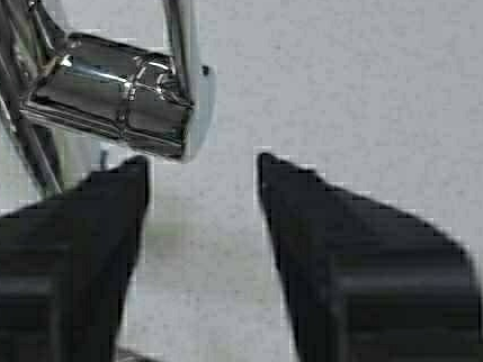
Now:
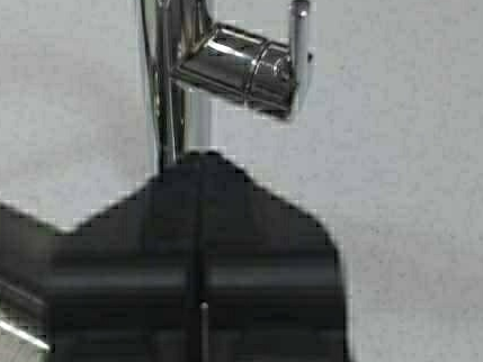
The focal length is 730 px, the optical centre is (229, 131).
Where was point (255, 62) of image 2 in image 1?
[129, 85]
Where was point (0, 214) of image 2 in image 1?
out of view
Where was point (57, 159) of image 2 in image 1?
out of view
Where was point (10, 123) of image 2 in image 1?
out of view
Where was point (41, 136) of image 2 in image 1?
out of view
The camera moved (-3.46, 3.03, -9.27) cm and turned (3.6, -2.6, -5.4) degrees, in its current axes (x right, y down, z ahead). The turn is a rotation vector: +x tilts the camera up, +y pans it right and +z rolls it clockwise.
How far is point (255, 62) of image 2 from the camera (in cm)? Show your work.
Match in image 1: (129, 85)
Lens distortion: small
With the camera's turn undone = (129, 85) rotated by (-3.6, 2.6, 5.4) degrees = (165, 123)
Parallax in x = 165 - 255 = -90 px
Pixels from centre = 165 - 229 = -64 px
Depth = (focal length * move right - pixels from centre * move ahead) / parallax = (730 * (-3.46) - (-64) * (-9.27)) / (-90) = (-2525.8 - 593.28) / (-90) = -3119.08 / (-90) = 34.7 cm
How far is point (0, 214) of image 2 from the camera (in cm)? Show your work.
Match in image 1: out of view, so can't triangulate
Depth by eye ~ 52.8 cm
